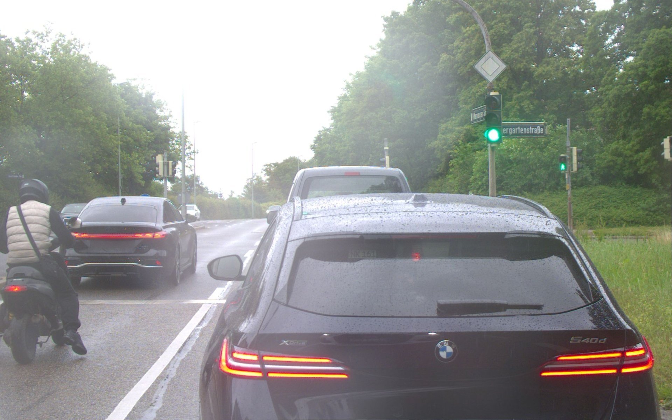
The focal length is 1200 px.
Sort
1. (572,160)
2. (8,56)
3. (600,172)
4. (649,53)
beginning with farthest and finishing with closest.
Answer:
1. (8,56)
2. (649,53)
3. (600,172)
4. (572,160)

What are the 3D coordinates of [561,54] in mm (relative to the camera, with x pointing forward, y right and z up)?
(64533, 12232, 8073)

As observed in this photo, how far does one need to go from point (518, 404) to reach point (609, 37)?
50.6 m

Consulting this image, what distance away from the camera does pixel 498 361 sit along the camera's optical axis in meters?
4.23

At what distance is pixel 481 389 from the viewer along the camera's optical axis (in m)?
4.25

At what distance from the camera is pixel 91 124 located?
7887cm

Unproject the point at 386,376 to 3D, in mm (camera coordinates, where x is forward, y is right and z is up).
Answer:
(4278, 187, -605)

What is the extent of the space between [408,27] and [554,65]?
1184 cm

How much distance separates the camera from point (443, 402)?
14.0 feet

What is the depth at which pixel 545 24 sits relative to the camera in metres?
62.3

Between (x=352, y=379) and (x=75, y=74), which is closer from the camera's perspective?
(x=352, y=379)

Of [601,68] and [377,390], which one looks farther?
[601,68]

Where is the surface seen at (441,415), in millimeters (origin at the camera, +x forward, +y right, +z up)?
(4243, 382, -737)

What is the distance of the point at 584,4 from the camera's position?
5967cm

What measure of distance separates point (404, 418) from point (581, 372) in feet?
2.16

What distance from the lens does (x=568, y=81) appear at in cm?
6411

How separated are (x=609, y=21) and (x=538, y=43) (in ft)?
22.0

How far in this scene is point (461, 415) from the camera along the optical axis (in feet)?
13.9

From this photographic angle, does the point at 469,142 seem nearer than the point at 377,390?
No

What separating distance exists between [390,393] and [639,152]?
4638cm

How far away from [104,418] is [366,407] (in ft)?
14.2

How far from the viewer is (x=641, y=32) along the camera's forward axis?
50.8m

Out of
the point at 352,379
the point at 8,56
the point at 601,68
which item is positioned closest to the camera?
the point at 352,379
